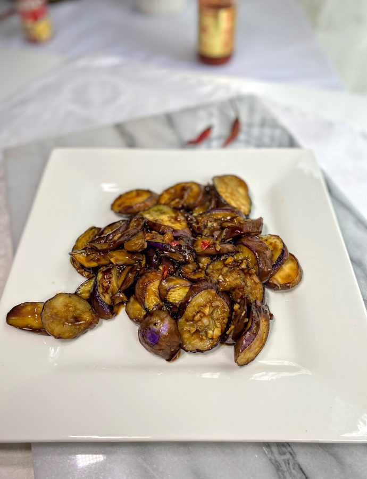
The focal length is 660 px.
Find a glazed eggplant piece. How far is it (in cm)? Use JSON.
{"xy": [202, 318], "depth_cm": 48.4}
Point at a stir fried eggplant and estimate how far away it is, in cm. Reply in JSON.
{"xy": [174, 272], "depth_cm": 51.6}
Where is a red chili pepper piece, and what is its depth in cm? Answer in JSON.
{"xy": [232, 133], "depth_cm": 73.6}
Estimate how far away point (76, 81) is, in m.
0.856
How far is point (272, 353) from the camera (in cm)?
49.8
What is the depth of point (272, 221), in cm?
59.5
